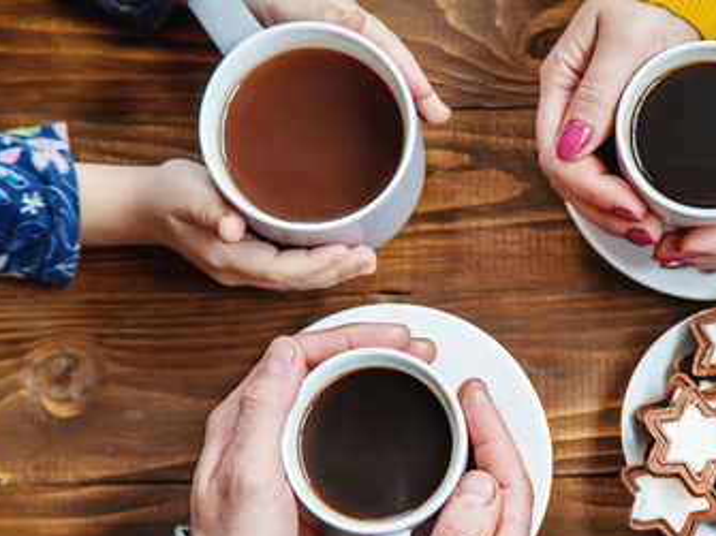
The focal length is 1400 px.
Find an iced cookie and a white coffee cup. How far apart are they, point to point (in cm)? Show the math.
Iced cookie: pixel (691, 440), depth ≈ 64.4 cm
White coffee cup: pixel (392, 526), depth ≈ 57.8 cm
Difference across the image ≈ 13.7 cm
Depth difference = 64.4 - 57.8 = 6.6 cm
Distance = √(difference across the image² + depth difference²) = √(13.7² + 6.6²) = 15.2 cm
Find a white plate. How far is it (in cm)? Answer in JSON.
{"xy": [452, 364], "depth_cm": 66.0}
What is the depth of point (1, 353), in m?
0.701
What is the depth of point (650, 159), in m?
0.614
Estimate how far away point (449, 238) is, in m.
0.698
